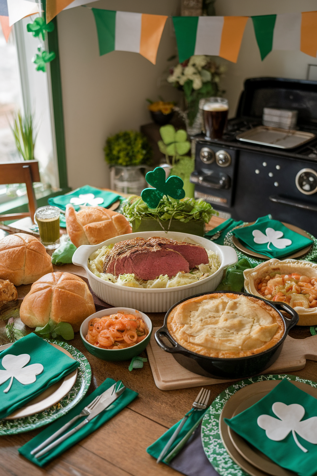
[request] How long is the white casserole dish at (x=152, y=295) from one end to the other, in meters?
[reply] 0.323 meters
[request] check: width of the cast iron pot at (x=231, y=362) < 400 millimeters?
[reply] Yes
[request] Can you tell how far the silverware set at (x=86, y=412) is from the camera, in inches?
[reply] 41.2 inches
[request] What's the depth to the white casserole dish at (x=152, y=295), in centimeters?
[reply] 126.0 centimeters
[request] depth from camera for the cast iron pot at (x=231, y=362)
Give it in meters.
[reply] 1.066 meters
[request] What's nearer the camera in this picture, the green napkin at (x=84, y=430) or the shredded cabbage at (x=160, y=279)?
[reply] The green napkin
